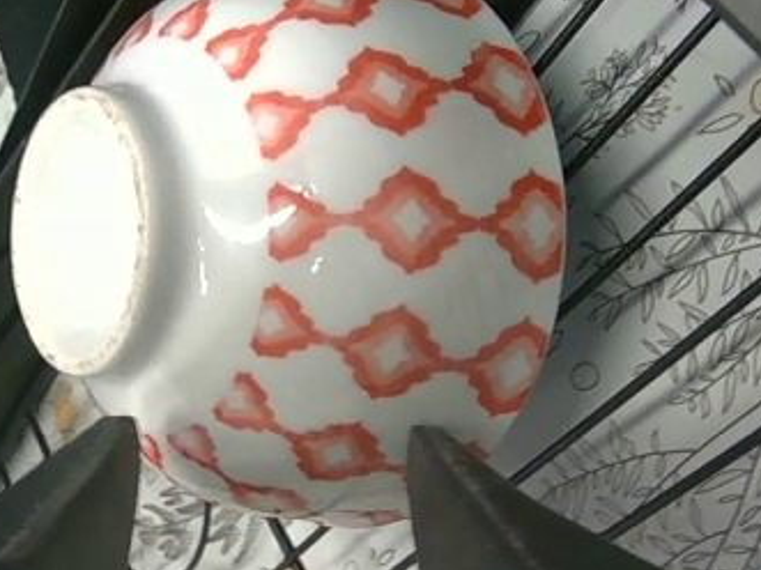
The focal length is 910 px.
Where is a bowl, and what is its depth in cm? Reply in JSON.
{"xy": [288, 219], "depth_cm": 13.1}
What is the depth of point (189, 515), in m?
0.289
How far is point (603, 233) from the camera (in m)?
0.176
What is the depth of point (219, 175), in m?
0.134
